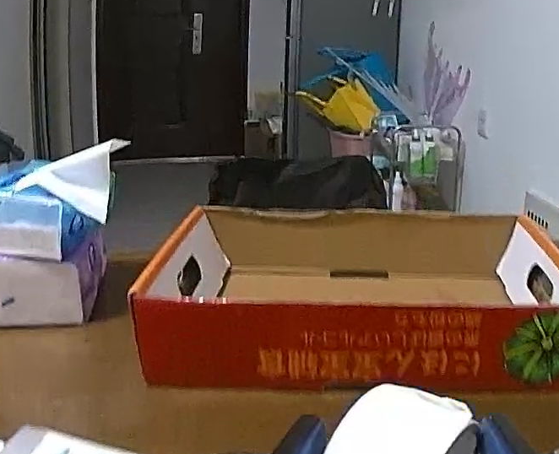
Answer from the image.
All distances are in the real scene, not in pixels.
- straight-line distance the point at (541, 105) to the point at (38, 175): 1381mm
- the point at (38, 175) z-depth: 541mm
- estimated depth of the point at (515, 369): 410mm
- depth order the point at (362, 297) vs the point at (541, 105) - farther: the point at (541, 105)
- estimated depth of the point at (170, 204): 3705mm
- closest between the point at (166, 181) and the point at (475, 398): the point at (475, 398)
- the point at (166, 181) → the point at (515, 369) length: 3953mm
